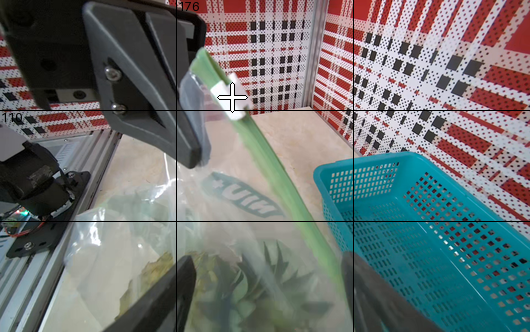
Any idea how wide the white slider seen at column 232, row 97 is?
Around 1.3 cm, I'd say.
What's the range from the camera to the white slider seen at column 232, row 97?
Depth: 8.1 cm.
